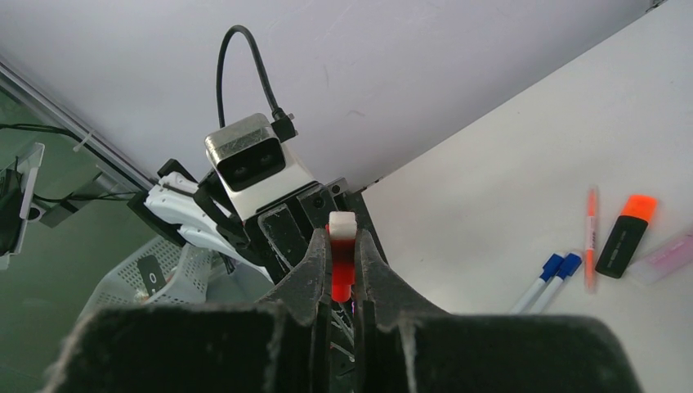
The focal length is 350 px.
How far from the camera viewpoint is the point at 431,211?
58.0 centimetres

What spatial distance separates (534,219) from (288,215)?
377 millimetres

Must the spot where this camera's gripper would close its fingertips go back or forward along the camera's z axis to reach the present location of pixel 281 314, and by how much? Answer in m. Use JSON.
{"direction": "back", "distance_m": 0.115}

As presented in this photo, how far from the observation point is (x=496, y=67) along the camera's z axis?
687 millimetres

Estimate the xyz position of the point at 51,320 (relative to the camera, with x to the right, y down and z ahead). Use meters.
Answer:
(-0.974, 0.404, 1.138)

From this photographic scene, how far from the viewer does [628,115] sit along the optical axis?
1.626ft

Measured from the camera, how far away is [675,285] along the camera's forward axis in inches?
13.38

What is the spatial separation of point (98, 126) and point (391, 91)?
21.07 inches

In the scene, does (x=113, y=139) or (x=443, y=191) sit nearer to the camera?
(x=443, y=191)

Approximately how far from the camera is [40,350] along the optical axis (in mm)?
1203

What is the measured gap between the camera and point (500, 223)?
1.622ft

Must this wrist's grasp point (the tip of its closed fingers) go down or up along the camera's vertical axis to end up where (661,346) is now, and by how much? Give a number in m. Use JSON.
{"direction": "down", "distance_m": 0.118}

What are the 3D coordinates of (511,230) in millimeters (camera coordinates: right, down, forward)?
(221, 46, 477)

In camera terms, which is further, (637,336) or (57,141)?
(57,141)

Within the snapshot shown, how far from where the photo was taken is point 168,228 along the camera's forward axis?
0.53 m

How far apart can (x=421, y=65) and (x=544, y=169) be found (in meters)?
0.29

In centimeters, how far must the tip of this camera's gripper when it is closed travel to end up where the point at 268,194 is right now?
10.5

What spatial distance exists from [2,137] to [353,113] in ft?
1.97

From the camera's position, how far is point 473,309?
1.423 feet

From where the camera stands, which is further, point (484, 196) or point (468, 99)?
point (468, 99)

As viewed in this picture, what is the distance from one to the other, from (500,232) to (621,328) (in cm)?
17.4

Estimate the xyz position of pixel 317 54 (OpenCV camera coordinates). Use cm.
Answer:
(-5.6, -24.9, 61.8)

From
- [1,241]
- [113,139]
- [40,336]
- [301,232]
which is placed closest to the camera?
[301,232]

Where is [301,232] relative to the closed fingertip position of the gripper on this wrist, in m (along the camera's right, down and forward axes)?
(-0.029, 0.006, 0.077)

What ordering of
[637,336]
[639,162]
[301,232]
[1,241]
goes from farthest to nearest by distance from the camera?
1. [1,241]
2. [639,162]
3. [637,336]
4. [301,232]

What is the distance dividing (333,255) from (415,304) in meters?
0.04

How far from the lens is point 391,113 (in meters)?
0.71
